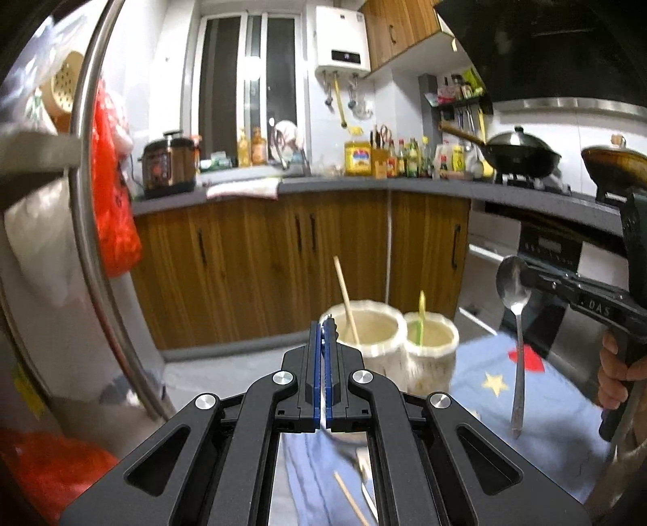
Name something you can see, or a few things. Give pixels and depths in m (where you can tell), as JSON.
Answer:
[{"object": "yellow-green utensil", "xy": [421, 319], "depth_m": 0.294}, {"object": "wooden chopstick", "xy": [346, 299], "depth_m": 0.263}, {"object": "steel spoon", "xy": [513, 291], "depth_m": 0.186}, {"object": "blue cloth", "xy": [546, 404]}]

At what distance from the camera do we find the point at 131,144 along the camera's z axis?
0.581 meters

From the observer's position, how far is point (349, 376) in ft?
0.260

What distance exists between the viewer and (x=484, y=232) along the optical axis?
24.46 inches

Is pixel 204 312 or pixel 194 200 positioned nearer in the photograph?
pixel 194 200

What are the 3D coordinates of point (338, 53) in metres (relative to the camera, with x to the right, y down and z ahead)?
(0.089, -1.325, 1.118)

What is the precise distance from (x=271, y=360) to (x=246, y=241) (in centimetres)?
56.9

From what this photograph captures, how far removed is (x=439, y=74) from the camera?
3.615ft

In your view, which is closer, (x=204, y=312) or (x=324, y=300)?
(x=204, y=312)

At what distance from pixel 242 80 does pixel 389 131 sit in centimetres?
105.7

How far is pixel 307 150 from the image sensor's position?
4.808 ft

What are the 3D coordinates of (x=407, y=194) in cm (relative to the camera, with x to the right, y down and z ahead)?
(34.5, -30.3, 96.0)

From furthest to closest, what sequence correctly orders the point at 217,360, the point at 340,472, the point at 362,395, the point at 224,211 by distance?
1. the point at 217,360
2. the point at 224,211
3. the point at 340,472
4. the point at 362,395

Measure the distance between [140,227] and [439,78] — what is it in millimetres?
1838

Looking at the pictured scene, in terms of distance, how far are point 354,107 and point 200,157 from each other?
1.065 metres

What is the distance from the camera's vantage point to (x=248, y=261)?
0.999 metres

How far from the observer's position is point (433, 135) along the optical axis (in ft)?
4.229

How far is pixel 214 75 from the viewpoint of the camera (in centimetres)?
120.2
